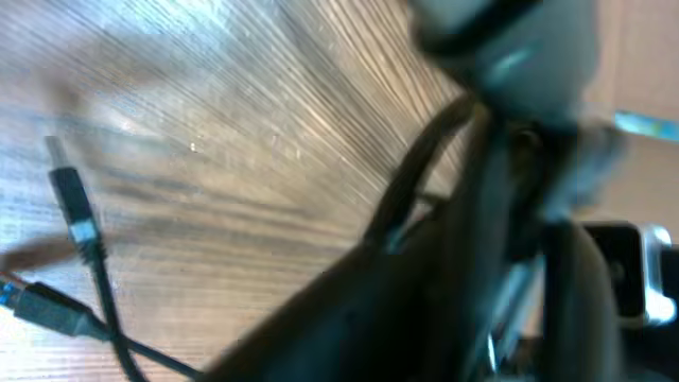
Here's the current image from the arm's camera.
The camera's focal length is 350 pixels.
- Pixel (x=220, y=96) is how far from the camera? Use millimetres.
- 178 mm
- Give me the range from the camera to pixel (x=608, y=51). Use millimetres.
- 583 mm
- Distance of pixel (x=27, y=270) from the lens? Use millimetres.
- 151 mm
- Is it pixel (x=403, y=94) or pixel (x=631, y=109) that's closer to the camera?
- pixel (x=403, y=94)
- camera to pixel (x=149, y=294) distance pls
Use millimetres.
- 195 mm
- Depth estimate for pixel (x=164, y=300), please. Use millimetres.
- 203 mm
